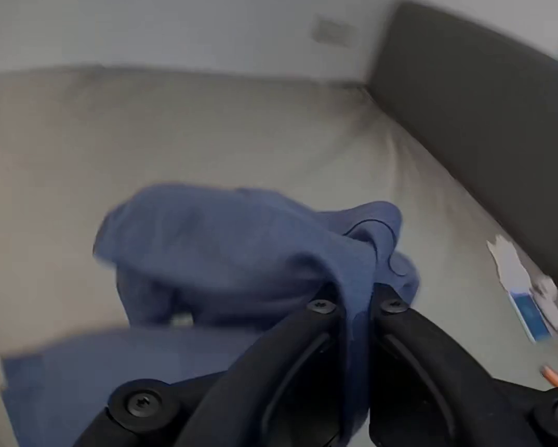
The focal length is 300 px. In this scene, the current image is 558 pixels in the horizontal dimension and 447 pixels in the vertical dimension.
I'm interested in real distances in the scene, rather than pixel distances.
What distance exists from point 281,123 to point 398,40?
0.643 meters

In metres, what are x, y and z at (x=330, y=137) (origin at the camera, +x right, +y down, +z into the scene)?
(0.159, -0.269, 0.895)

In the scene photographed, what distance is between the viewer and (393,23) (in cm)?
99.1

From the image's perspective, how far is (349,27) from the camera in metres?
1.076

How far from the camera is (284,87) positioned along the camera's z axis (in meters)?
1.129

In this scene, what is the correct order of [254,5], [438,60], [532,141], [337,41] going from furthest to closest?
[337,41]
[254,5]
[438,60]
[532,141]

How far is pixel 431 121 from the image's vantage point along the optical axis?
87.8cm

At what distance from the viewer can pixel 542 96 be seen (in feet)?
1.551

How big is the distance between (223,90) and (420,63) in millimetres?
746

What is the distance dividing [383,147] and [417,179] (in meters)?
0.175

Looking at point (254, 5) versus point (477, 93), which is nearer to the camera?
point (477, 93)

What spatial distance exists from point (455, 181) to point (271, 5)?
0.976 metres

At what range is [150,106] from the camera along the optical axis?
84.7 cm

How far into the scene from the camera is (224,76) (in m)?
1.094

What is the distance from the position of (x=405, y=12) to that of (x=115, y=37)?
1199mm

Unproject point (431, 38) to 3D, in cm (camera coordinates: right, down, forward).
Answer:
(52.2, -65.5, 80.1)

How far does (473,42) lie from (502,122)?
0.946 feet

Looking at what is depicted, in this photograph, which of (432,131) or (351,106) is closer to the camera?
(432,131)

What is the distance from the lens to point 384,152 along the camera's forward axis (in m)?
0.893

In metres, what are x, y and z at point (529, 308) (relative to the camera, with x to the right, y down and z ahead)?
(0.540, 0.235, 0.498)

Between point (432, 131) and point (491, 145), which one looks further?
point (432, 131)

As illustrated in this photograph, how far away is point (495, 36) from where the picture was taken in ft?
1.844

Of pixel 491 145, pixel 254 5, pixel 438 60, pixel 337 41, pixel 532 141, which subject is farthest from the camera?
pixel 337 41
